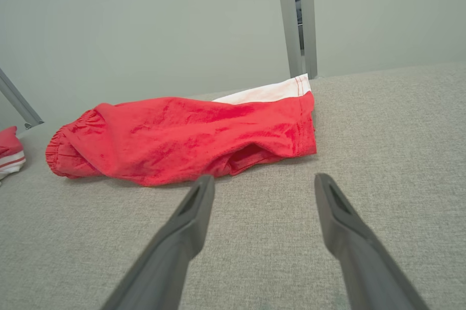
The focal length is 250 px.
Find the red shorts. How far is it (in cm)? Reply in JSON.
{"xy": [184, 137], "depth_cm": 26.3}
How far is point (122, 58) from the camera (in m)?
0.755
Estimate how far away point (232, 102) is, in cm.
34.1
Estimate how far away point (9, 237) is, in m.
0.260
